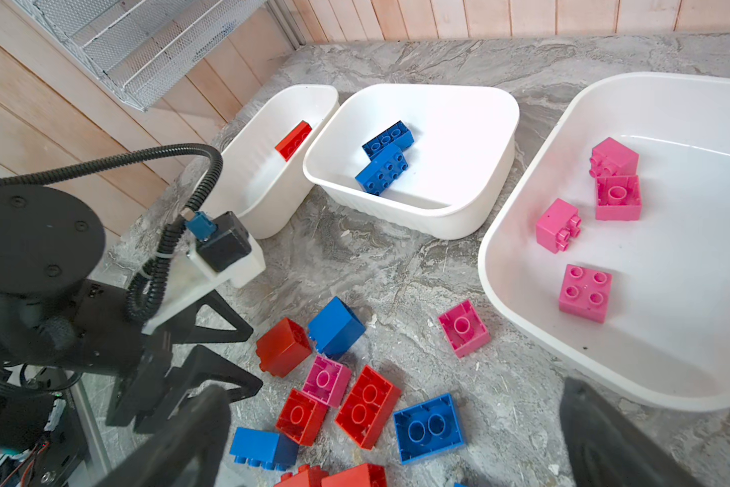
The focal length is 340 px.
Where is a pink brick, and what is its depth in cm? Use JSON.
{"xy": [558, 224], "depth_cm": 28.5}
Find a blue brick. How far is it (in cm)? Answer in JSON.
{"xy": [428, 423], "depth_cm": 25.0}
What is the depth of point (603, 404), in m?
0.079
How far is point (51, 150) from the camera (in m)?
0.606
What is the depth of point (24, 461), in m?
0.401
